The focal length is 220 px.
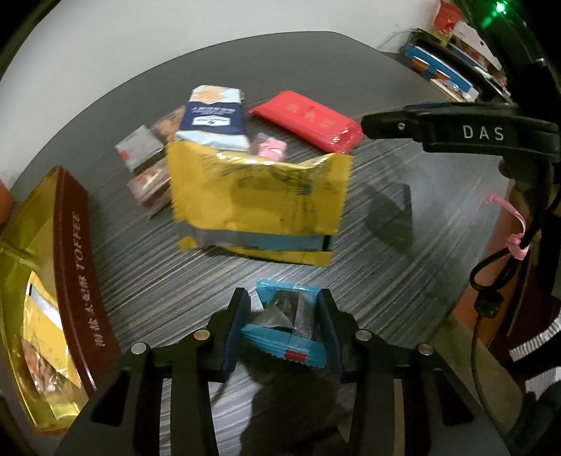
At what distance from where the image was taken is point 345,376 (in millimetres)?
61

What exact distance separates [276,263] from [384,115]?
12.4 cm

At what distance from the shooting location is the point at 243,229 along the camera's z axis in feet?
0.398

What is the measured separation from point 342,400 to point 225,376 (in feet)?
0.308

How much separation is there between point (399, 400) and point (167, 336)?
165 mm

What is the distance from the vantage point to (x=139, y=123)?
20.2 centimetres

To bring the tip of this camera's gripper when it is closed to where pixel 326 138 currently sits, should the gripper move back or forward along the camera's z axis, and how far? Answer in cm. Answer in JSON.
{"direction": "forward", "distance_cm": 4.2}

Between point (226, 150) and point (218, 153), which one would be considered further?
point (226, 150)

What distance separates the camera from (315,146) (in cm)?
18.4

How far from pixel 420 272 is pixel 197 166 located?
6.74 inches

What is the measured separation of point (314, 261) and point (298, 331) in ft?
0.178

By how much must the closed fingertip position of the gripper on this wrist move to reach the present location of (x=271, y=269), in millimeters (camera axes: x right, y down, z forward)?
(-6, -13, 10)

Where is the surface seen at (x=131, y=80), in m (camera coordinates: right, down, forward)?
(-0.297, -0.310, 0.263)

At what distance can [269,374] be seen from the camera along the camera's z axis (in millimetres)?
114

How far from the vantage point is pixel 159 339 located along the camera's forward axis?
119 mm

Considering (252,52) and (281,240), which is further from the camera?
(252,52)

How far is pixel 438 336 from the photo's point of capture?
123 millimetres

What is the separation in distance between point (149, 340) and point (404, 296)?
0.185m

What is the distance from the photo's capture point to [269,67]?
254mm

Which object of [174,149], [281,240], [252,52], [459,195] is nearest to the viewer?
[174,149]

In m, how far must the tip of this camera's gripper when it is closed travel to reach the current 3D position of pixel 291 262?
0.022

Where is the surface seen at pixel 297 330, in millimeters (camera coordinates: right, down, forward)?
(8, 46, 98)

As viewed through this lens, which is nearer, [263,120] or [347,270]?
[347,270]

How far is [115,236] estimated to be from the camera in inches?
5.74

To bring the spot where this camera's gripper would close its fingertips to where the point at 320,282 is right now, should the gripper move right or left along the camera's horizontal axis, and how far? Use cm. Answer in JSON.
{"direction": "right", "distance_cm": 2.6}

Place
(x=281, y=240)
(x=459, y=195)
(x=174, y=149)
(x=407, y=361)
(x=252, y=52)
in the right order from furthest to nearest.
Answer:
(x=252, y=52) → (x=459, y=195) → (x=281, y=240) → (x=174, y=149) → (x=407, y=361)

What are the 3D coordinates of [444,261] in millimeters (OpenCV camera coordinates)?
(142, 22, 147)
